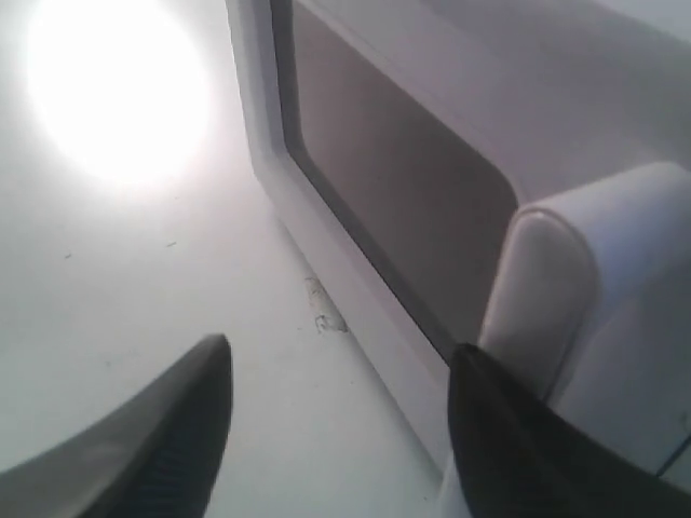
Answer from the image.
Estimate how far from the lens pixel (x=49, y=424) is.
297 mm
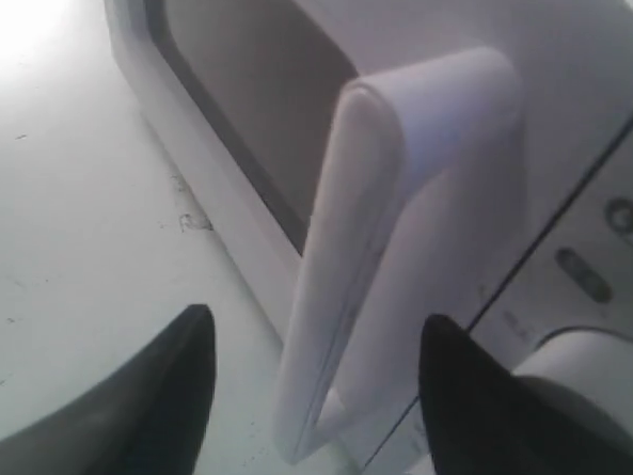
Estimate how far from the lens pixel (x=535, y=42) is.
89 mm
